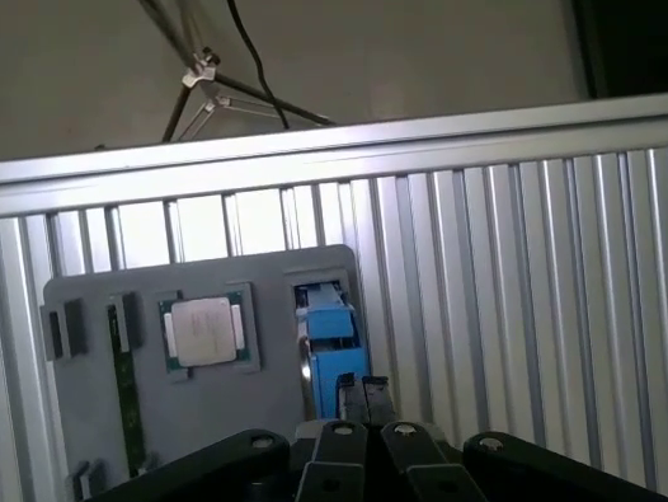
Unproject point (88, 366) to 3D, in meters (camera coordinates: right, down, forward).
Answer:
(-0.161, 0.076, 0.324)

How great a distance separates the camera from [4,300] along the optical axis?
1.078 ft

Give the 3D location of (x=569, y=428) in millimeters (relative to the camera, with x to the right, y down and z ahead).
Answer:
(168, 127, 362)

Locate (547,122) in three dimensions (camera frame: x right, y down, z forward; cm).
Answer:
(15.2, -9.1, 35.8)

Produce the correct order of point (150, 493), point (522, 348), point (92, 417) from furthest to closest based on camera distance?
point (522, 348)
point (92, 417)
point (150, 493)

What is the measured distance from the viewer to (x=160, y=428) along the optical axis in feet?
1.078

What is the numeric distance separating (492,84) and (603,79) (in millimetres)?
236

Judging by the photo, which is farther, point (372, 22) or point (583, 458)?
point (372, 22)

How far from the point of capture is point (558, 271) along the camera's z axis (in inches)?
14.17

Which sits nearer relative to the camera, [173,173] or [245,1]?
[173,173]

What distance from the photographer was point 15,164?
0.325 meters

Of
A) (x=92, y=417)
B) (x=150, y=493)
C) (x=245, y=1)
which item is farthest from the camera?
(x=245, y=1)

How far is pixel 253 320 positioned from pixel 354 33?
1019 millimetres

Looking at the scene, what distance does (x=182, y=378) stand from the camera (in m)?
0.324

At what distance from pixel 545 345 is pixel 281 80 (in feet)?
3.162

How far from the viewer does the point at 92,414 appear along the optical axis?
1.067 feet

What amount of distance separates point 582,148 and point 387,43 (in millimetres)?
918

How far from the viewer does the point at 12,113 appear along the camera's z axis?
112.4cm

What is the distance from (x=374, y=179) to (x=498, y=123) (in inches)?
3.83

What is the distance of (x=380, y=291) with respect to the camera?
0.348 meters

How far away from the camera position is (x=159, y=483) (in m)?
0.097

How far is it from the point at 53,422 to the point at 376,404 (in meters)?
0.274

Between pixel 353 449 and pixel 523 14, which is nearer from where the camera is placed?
pixel 353 449
